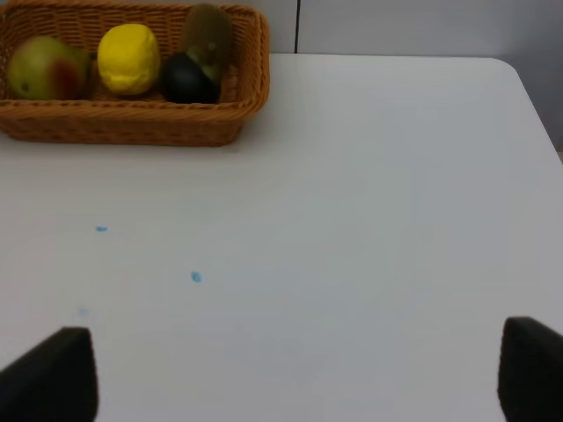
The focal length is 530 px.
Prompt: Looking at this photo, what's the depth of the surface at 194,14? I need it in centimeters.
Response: Looks like 58.1 cm.

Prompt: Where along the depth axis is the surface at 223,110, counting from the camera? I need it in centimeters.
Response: Its depth is about 49.5 cm.

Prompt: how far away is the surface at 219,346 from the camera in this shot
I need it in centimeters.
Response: Maybe 39.9 cm.

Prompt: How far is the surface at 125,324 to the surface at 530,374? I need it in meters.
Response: Close to 0.351 m.

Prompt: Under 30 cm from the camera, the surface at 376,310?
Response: no

